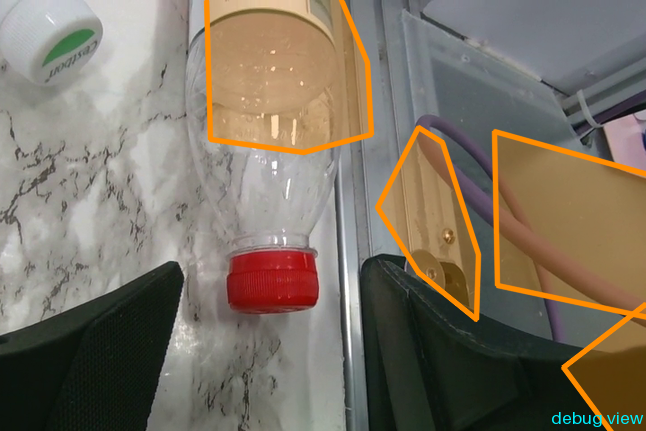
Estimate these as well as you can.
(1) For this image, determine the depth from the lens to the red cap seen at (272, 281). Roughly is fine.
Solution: Approx. 13 cm.
